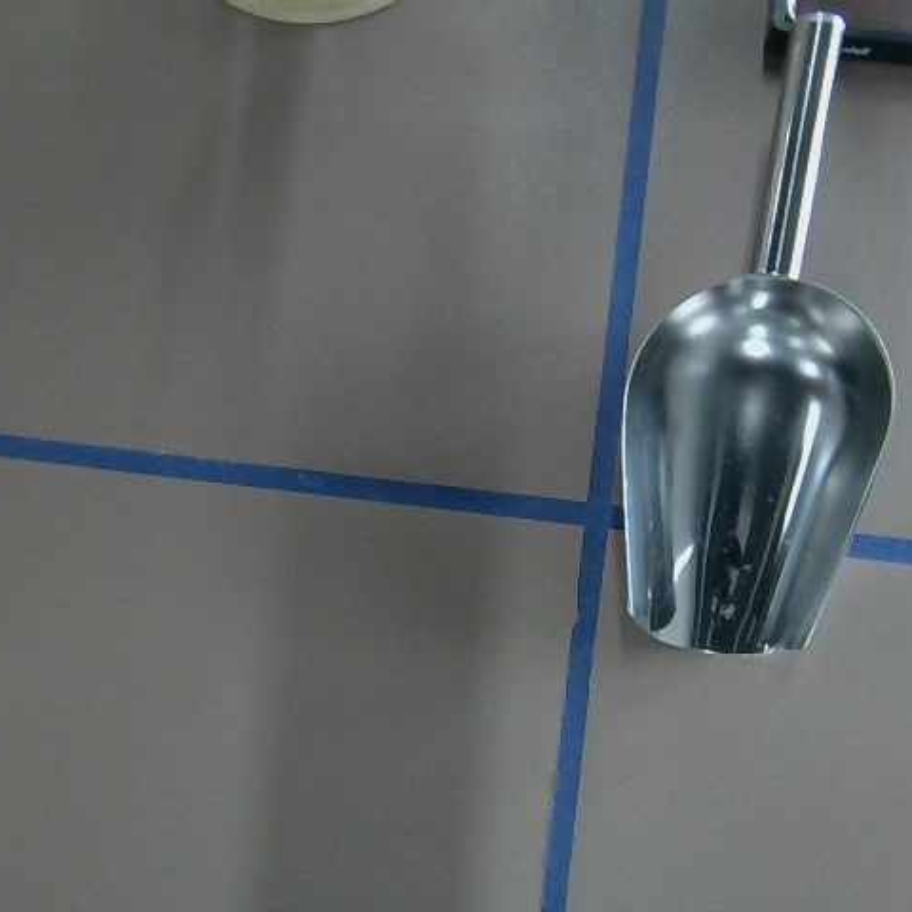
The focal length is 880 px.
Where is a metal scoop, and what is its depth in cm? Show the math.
Position in the image: (759, 388)
Opposite edges: (675, 308), (890, 368)
Apparent span = sqrt((890 - 675)**2 + (368 - 308)**2) = 223 px
True span ~ 7.9 cm
Distance from the camera = focal length * true span / apparent span = 880 * 7.9 / 223 = 31.2 cm
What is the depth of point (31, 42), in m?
0.40
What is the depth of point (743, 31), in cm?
37.4
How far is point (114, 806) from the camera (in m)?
0.37
